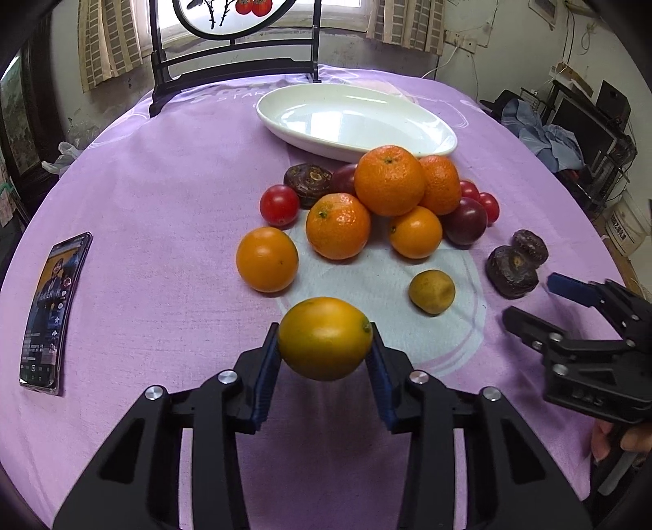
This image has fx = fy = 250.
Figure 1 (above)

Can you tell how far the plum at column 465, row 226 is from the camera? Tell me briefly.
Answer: The plum at column 465, row 226 sits about 0.166 m away.
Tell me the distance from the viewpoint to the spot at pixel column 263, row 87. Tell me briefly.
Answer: I'd say 0.391 m.
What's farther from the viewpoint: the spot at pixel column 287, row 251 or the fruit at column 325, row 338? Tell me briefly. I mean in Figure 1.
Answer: Probably the spot at pixel column 287, row 251.
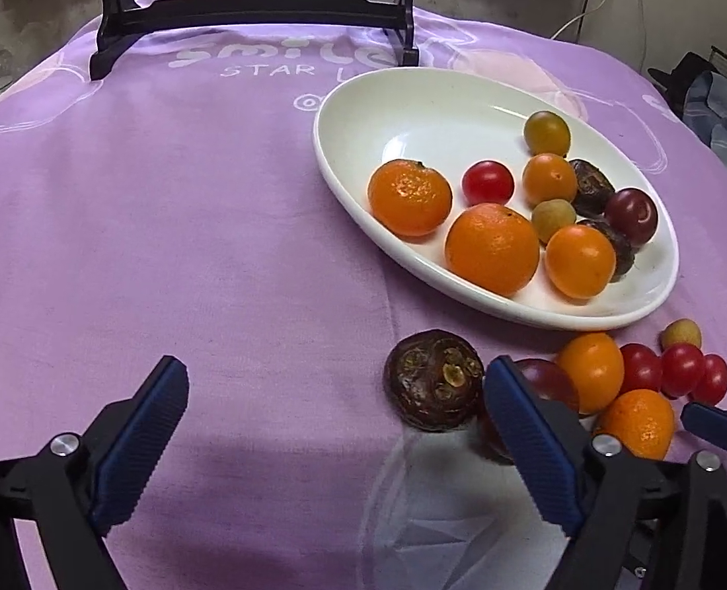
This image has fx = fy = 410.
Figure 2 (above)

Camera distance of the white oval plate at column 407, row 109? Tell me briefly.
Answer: Roughly 0.284 m.
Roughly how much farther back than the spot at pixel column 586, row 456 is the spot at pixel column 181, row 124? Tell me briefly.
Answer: That's about 0.188 m.
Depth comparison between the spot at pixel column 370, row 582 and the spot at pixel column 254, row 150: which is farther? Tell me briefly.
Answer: The spot at pixel column 254, row 150 is more distant.
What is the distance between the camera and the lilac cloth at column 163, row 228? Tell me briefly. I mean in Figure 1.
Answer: Close to 0.177 m.
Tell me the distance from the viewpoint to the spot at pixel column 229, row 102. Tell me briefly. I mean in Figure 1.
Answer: I'd say 0.332 m.
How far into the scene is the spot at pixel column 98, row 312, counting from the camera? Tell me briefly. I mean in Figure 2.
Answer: The spot at pixel column 98, row 312 sits about 0.166 m away.
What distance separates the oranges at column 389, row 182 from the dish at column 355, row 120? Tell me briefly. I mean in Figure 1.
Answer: About 0.228 m, straight-line.
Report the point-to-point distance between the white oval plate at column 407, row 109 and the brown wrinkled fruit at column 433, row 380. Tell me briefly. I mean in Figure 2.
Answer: approx 0.218 m
